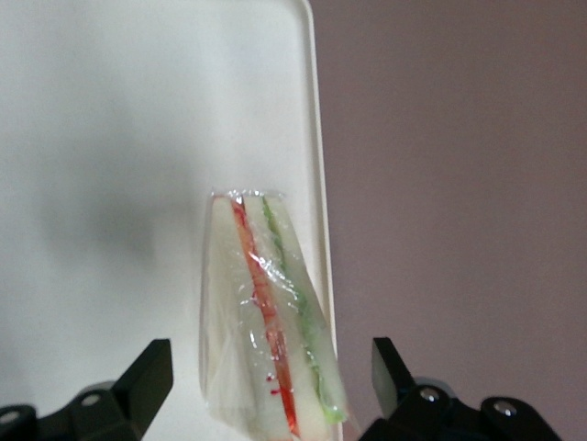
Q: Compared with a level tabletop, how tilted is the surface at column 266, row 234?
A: 38 deg
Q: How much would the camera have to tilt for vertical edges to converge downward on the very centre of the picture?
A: 11 deg
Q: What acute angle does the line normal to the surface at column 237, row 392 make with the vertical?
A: 60 deg
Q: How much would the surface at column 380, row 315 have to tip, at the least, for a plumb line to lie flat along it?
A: 90 deg
